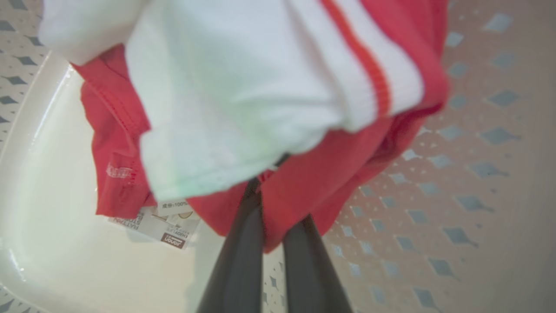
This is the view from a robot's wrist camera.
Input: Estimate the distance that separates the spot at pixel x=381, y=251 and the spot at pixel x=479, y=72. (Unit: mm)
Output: Just about 76 millimeters.
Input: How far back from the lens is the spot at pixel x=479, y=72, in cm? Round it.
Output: The depth is 7 centimeters.
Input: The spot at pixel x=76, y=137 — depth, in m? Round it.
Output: It's 0.14 meters away.
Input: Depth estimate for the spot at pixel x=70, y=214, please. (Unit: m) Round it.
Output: About 0.15 meters.
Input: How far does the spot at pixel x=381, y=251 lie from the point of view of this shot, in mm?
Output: The spot at pixel x=381, y=251 sits about 90 millimeters away.
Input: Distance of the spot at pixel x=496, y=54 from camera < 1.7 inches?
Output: No.
